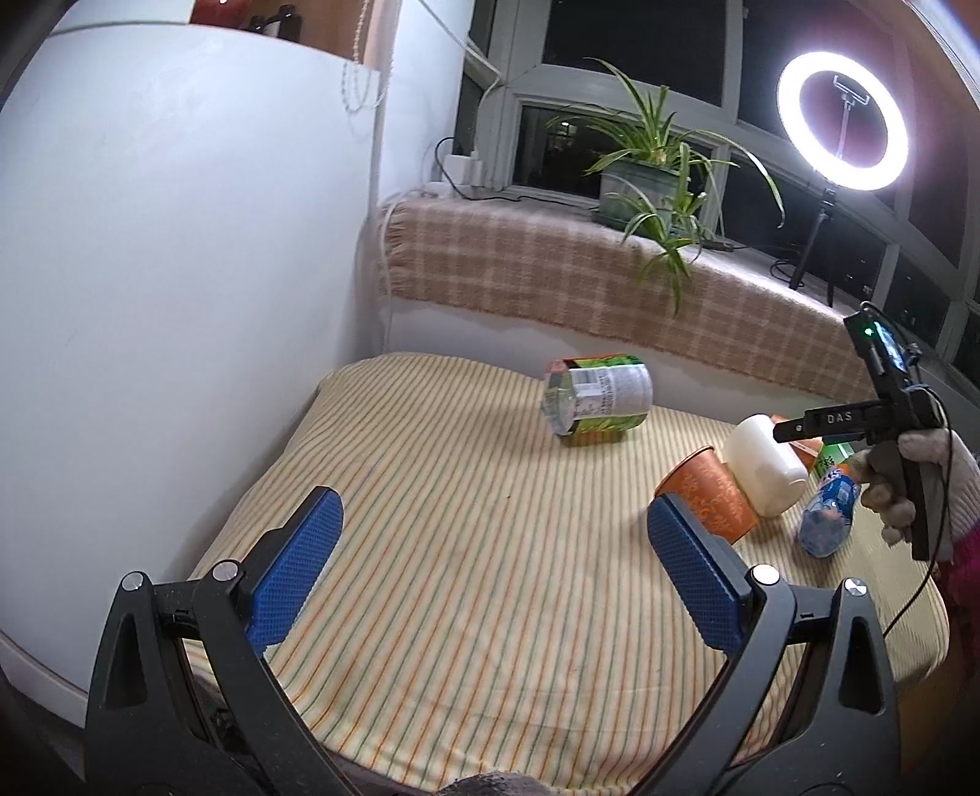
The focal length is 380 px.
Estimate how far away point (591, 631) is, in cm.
21.4
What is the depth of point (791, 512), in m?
0.315
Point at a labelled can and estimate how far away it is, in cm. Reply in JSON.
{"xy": [590, 394], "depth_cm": 35.5}
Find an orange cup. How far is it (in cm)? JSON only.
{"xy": [705, 485], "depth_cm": 27.0}
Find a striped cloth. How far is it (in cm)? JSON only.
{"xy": [495, 615], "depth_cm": 22.2}
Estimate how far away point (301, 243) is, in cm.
35.0
